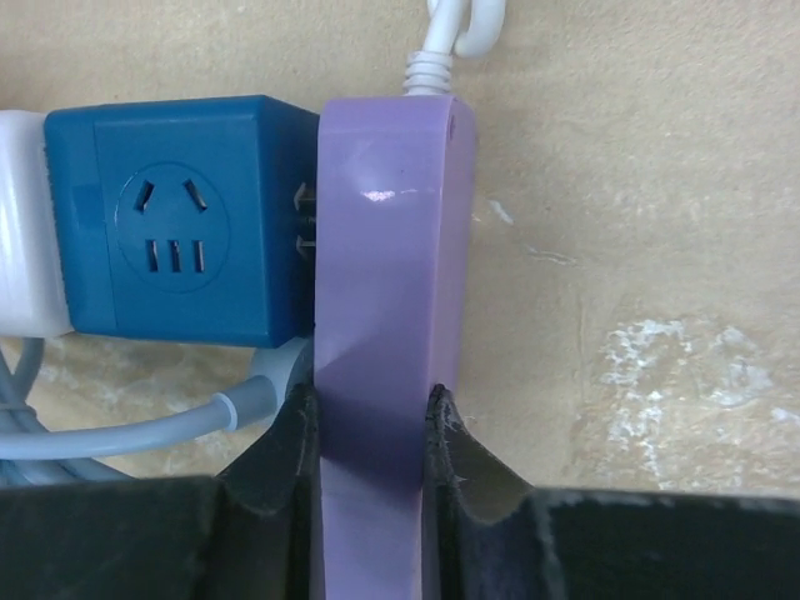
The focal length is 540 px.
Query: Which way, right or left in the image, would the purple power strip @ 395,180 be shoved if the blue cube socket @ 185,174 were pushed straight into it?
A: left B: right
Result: B
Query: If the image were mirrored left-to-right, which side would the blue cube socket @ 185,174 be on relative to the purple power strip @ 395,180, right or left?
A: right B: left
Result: A
